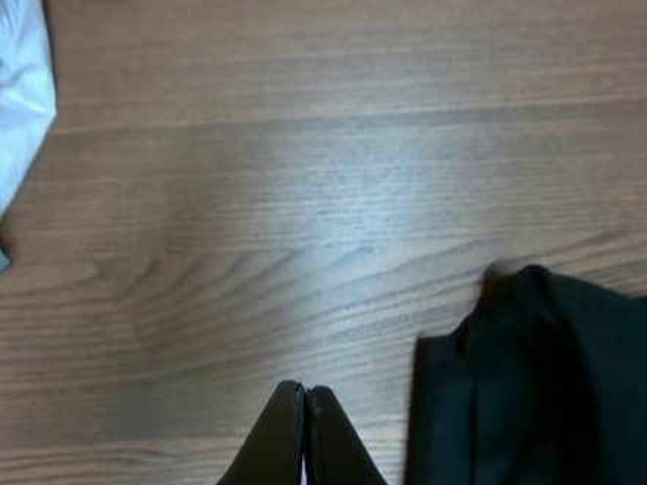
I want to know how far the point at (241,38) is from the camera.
32.1 centimetres.
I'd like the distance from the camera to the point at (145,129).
31.5 centimetres.
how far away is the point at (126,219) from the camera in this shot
31.5 centimetres.
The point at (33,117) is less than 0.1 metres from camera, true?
No.
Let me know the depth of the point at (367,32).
33.0 centimetres.
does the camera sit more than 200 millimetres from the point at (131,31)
Yes.
